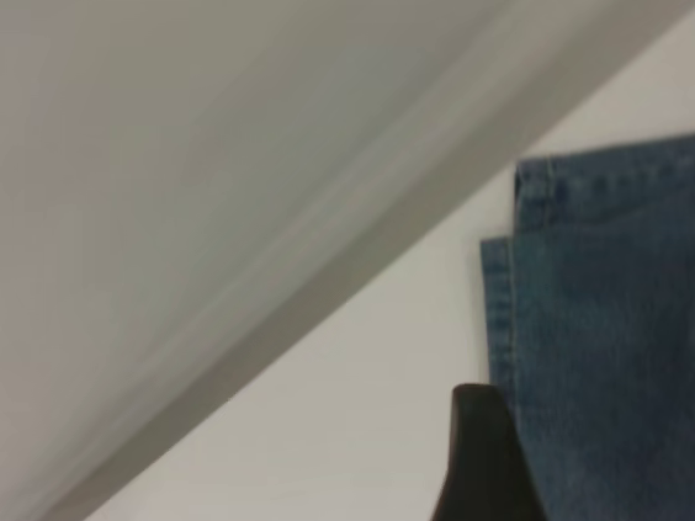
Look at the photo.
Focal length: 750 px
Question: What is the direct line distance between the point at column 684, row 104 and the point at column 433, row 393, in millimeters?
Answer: They're about 223 mm apart.

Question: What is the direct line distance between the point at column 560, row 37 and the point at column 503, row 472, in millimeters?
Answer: They're about 419 mm apart.

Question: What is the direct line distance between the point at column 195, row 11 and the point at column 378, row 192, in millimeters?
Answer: They're about 203 mm apart.

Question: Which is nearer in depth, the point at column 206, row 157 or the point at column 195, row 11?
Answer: Should be the point at column 195, row 11.

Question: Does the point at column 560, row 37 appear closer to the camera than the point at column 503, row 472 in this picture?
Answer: no

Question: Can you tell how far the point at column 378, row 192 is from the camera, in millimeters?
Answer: About 505 mm.

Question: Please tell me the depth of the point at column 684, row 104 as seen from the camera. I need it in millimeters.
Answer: Depth: 429 mm.

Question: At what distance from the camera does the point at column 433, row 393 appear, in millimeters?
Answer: That's 472 mm.

